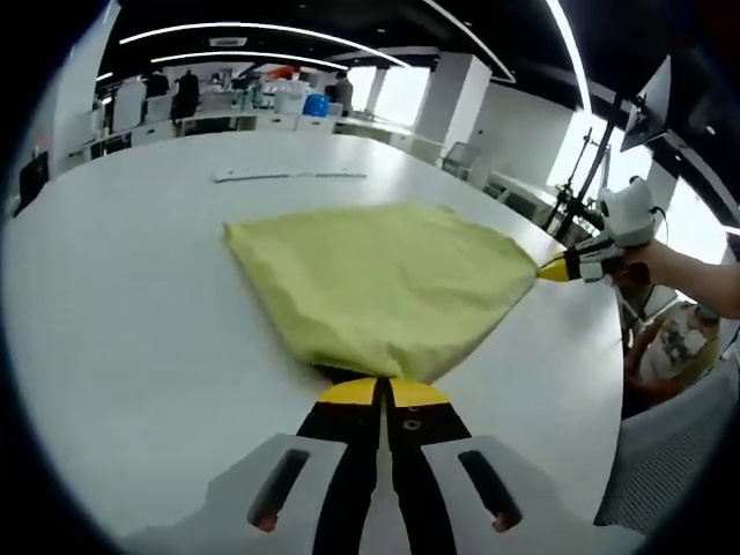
Length of the straight line joining the spot at x=396, y=116 and the spot at x=407, y=184?
[A] 523.4 inches
[B] 217.7 inches
[C] 337.6 inches
-> [B] 217.7 inches
Not the pixel distance, the real one: how far is the spot at x=549, y=409 from the spot at x=315, y=117?
[A] 173.3 inches
[B] 298.7 inches
[C] 515.0 inches
[D] 100.5 inches
-> [D] 100.5 inches
For this image, determine the depth of the spot at x=315, y=117.
[A] 45.8 inches
[B] 128.9 inches
[C] 76.9 inches
[D] 27.3 inches
-> [C] 76.9 inches
Estimate the real-world distance between the spot at x=561, y=182 and the spot at x=325, y=331.
[A] 391.5 inches
[B] 192.4 inches
-> [B] 192.4 inches
Looking at this photo, what's the depth of the spot at x=442, y=375?
[A] 9.9 inches
[B] 3.4 inches
[C] 5.8 inches
[D] 2.0 inches
-> [C] 5.8 inches
I'd like the distance from the camera to the spot at x=549, y=409.
[A] 5.3 inches
[B] 3.5 inches
-> [A] 5.3 inches
